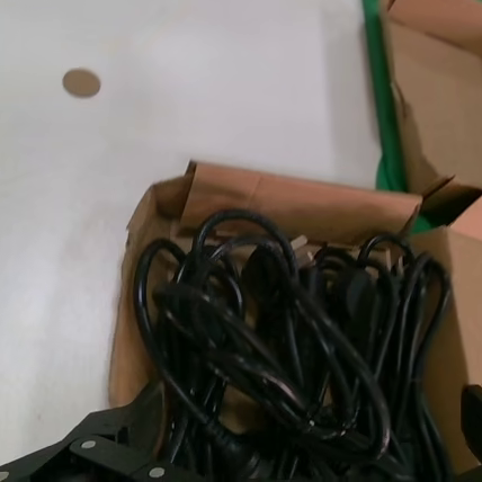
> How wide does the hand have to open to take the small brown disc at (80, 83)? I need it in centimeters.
2.6 cm
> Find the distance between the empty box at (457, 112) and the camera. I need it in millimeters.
471 mm
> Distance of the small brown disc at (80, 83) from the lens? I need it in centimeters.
32.3 cm
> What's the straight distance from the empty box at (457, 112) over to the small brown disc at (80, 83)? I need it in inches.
14.5 in
